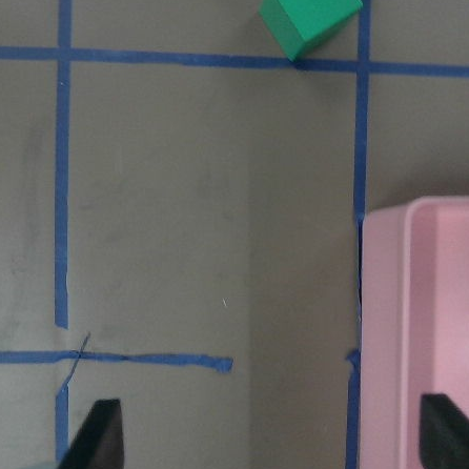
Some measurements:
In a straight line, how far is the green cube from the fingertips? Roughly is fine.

About 0.28 meters.

